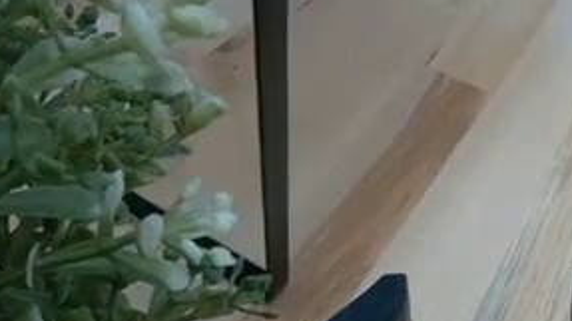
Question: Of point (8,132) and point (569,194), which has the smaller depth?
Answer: point (8,132)

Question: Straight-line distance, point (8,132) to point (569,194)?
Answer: 247 mm

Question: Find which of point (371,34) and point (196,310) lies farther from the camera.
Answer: point (371,34)

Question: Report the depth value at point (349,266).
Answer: 253 mm

